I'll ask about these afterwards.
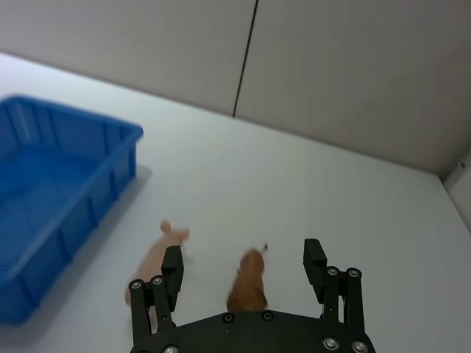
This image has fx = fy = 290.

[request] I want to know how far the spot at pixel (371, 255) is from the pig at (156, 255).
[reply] 26.7 cm
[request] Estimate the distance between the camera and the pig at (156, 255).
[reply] 26.8 cm
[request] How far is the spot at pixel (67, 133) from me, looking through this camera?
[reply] 38.8 cm
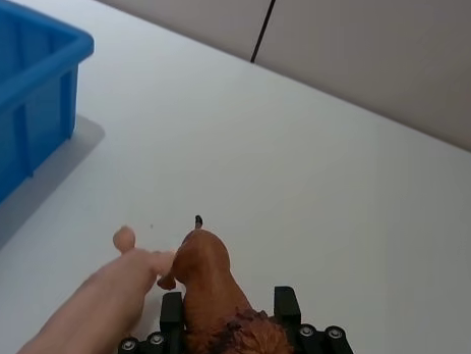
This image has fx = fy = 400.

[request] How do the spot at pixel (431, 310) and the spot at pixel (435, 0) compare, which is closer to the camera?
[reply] The spot at pixel (431, 310)
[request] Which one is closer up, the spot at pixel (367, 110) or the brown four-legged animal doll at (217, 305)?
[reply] The brown four-legged animal doll at (217, 305)
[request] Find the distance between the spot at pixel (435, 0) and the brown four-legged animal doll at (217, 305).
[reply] 39.5 cm
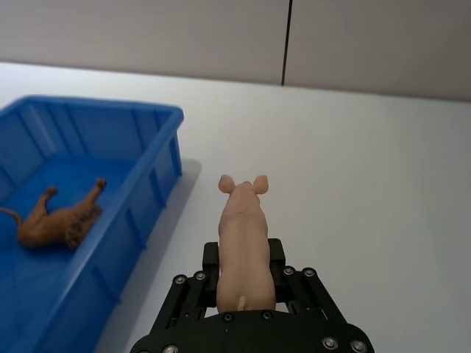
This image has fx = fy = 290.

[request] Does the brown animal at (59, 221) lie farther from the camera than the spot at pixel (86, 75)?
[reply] No
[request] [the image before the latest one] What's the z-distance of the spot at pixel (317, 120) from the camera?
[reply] 40.5 cm
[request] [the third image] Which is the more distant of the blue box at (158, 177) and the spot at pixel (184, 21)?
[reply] The spot at pixel (184, 21)
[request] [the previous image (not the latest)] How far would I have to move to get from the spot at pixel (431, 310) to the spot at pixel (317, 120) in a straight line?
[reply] 20.8 cm
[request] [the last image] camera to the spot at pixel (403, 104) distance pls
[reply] 40.6 cm
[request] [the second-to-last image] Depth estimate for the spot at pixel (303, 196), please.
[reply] 31.4 cm
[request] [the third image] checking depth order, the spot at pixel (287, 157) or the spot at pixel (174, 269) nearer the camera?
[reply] The spot at pixel (174, 269)
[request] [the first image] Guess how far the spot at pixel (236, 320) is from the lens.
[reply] 11.1 cm
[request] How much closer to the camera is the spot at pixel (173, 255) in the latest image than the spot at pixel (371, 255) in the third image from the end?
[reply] 12.7 cm
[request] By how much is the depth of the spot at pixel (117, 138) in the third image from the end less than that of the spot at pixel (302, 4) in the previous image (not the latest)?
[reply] 6.4 cm
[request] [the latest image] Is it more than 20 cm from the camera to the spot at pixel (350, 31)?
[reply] Yes
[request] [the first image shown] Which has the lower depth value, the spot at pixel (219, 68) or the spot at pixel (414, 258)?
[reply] The spot at pixel (414, 258)
